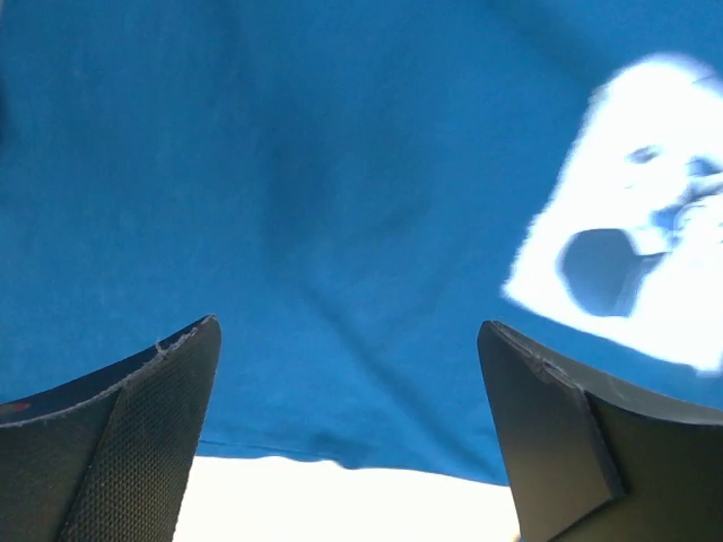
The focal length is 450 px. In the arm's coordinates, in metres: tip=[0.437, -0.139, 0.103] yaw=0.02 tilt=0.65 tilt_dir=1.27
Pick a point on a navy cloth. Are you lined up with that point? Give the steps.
Navy cloth: pixel (322, 174)
Spot straight below the gripper: (315, 265)
Error right in the image ≈ 0.004 m
Error up in the image ≈ 0.046 m
Image right, in the arm's axes = (cos(yaw), sin(yaw)) = (cos(0.02), sin(0.02)) = (1.000, 0.020)
Image up, in the arm's axes = (-sin(yaw), cos(yaw)) = (-0.020, 1.000)
Move = error right × image right + error up × image up = 0.004 × (1.000, 0.020) + 0.046 × (-0.020, 1.000) = (0.003, 0.046) m
New position = tip + move = (0.437, -0.139) + (0.003, 0.046) = (0.440, -0.093) m
Distance to move = √(0.003² + 0.046²) = 0.046 m
Lined up (within 0.02 m)? 0.046 ≥ 0.02, so no
